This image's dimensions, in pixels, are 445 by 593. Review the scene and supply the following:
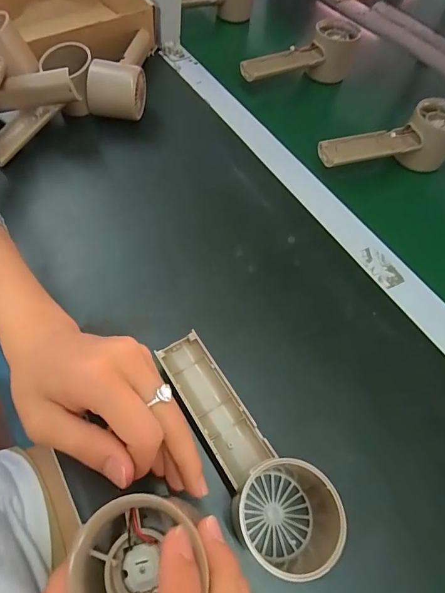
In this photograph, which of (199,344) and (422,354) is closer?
(199,344)

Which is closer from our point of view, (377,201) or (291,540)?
(291,540)

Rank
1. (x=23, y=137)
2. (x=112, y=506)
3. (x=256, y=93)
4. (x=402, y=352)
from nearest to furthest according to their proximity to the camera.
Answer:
(x=112, y=506) < (x=402, y=352) < (x=23, y=137) < (x=256, y=93)

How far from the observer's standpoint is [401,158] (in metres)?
0.444

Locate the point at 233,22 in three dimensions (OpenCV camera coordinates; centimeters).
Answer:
(1.5, -44.2, 60.3)

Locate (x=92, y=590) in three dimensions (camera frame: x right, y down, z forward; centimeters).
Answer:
(-5.4, 12.1, 15.2)

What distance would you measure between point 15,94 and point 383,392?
17.64 inches

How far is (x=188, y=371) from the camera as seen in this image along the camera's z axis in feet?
0.903

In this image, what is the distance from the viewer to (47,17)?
0.553m

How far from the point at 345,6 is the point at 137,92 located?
0.462 m

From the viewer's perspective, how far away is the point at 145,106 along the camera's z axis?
0.436 metres

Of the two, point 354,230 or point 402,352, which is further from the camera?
point 354,230

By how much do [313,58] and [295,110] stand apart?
6.9 centimetres

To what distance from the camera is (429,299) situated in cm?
35.4

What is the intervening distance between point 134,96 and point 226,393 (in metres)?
0.334

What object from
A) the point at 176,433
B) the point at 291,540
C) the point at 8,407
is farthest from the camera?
the point at 8,407

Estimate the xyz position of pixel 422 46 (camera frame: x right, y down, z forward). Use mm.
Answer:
(307, -389, 607)

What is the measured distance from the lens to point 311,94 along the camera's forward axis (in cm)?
54.0

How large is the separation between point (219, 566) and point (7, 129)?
43.5 centimetres

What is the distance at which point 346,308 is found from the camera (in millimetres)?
341

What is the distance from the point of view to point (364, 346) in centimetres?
32.3

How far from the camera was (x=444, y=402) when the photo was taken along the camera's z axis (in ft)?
1.007

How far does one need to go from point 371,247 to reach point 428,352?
0.363ft
